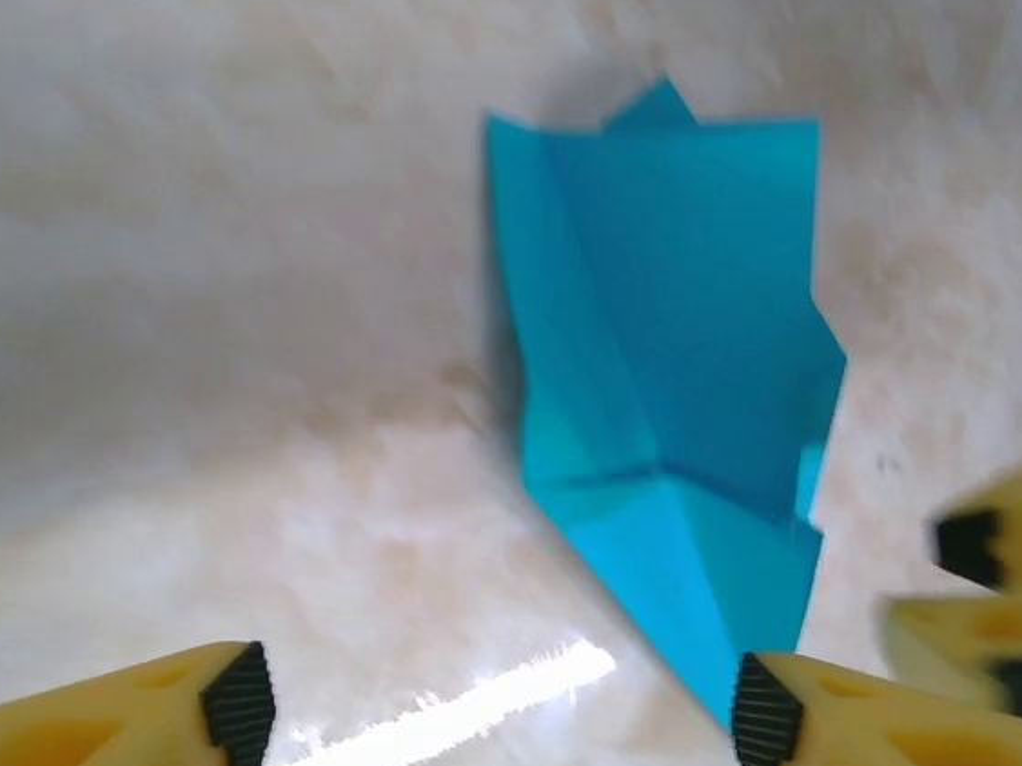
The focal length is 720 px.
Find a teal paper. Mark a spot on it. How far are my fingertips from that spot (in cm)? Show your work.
Where the fingertips would meet: at (504, 682), depth ≈ 9.4 cm
Teal paper: at (685, 362), depth ≈ 19.5 cm
Ahead = object depth − fingertip depth = 19.5 − 9.4 = 10.1 cm
Right of the fingertips ≈ 5.0 cm
Down from the fingertips ≈ -5.1 cm
Distance = √(ahead² + right² + down²) = √(10.1² + 5.0² + (-5.1)²) = 12.4 cm
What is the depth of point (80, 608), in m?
0.147
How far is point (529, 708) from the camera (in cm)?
19.6
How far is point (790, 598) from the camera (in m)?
0.222
